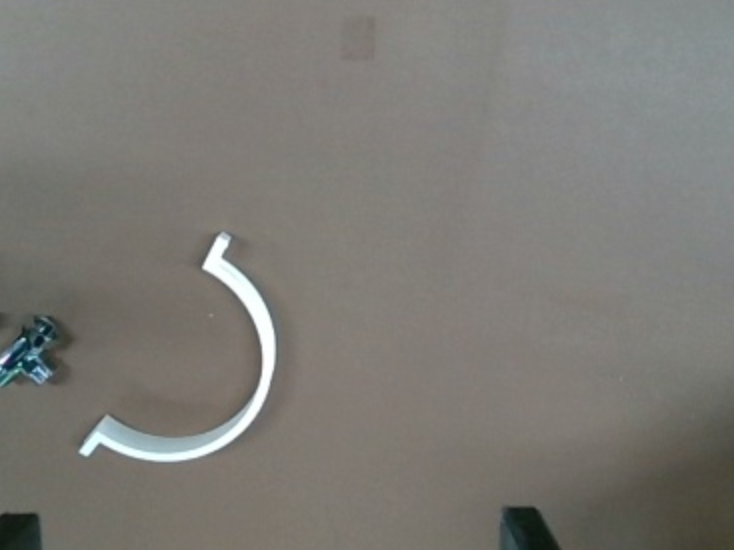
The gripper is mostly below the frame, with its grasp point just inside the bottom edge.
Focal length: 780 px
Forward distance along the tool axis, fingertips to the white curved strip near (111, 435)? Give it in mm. 400 millimetres ahead.
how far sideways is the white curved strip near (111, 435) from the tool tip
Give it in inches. 5.8 inches left, roughly.
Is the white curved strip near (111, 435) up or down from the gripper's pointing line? It's down in the gripper's frame.
